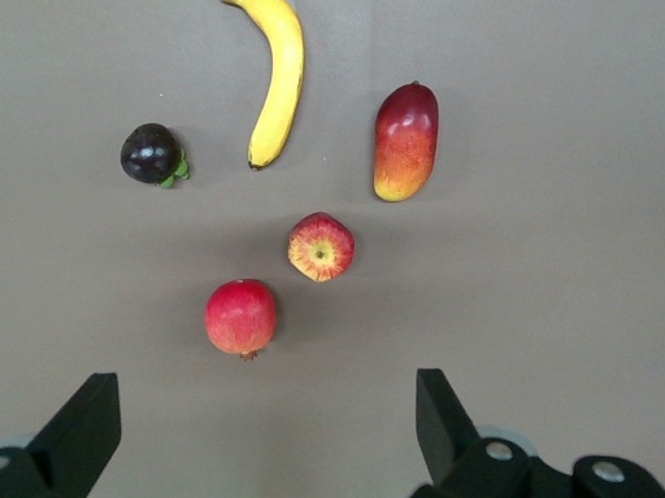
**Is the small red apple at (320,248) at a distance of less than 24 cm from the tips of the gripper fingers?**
No.

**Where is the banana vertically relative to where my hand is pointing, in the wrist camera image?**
21.0 cm up.

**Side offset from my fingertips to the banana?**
2.2 cm to the left.

